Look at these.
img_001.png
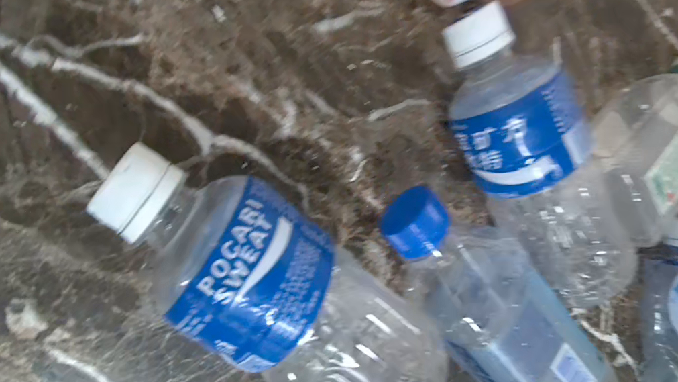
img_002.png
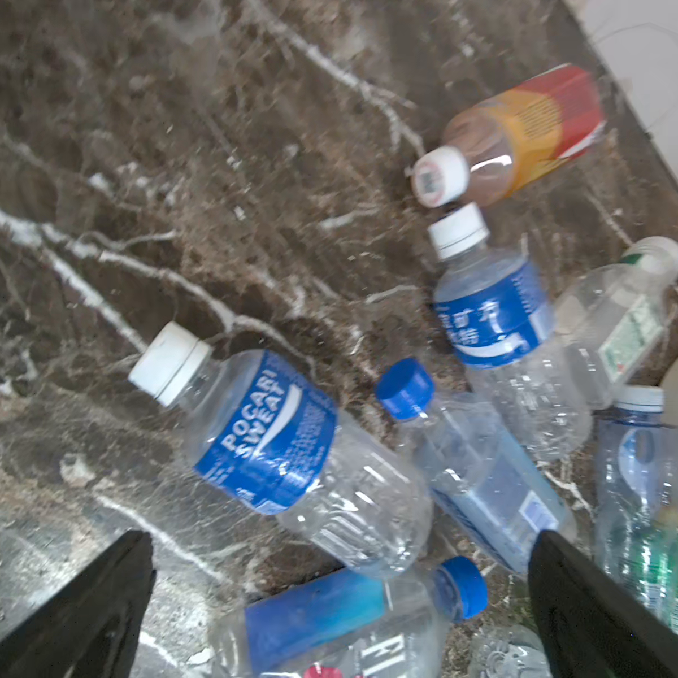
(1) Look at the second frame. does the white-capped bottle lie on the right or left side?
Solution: Right
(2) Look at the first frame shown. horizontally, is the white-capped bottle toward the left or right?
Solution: Right
